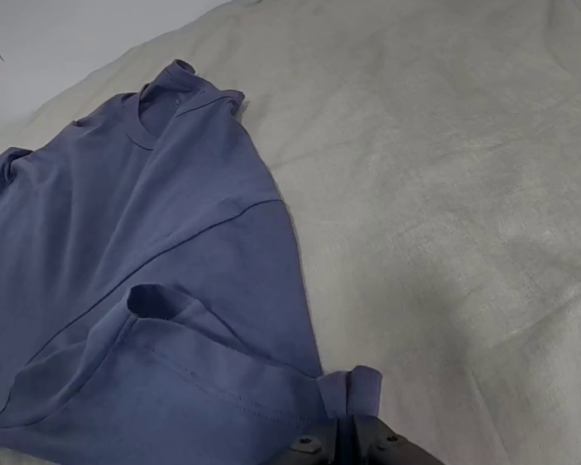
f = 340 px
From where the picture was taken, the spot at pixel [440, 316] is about 0.13 m away.
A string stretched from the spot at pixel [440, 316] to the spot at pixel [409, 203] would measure 0.07 m.
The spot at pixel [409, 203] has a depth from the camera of 0.17 m.
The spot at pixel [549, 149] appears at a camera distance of 0.17 m.
